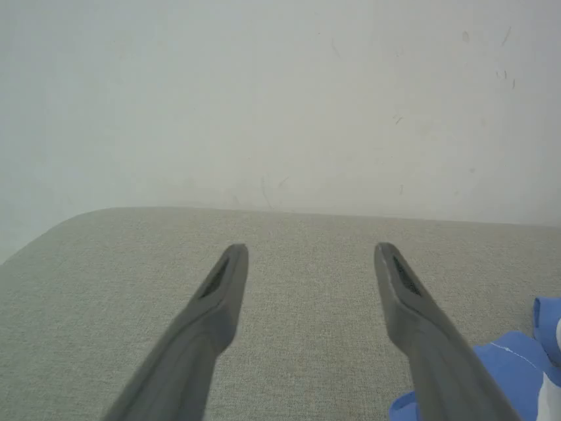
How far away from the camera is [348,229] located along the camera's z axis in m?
0.425

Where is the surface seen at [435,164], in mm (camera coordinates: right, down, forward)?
(287, -85, 572)

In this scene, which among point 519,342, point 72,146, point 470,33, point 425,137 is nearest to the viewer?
point 519,342

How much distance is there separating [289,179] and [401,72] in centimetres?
27.5

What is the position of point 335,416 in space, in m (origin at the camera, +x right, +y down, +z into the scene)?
(0.037, 0.138, 0.213)

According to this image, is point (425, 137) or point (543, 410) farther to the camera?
point (425, 137)

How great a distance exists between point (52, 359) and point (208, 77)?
1.451ft

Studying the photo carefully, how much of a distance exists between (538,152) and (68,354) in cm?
72.5

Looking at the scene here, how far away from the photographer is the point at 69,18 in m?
0.533

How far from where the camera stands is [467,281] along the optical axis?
31.6 centimetres

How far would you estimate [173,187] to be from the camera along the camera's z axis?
2.200 ft

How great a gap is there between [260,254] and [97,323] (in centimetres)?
16.5

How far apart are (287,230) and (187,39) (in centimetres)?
34.7

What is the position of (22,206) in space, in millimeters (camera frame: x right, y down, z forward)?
(-543, -8, 741)

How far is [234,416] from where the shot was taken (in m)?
0.220

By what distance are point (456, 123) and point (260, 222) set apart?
37.9cm

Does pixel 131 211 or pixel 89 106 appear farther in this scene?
pixel 89 106

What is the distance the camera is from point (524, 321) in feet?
0.864

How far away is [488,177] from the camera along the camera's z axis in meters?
0.570

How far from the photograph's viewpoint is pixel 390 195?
61.6cm

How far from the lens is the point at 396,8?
45.8cm

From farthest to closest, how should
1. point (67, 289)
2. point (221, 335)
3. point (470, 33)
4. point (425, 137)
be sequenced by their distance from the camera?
point (425, 137) > point (470, 33) > point (67, 289) > point (221, 335)
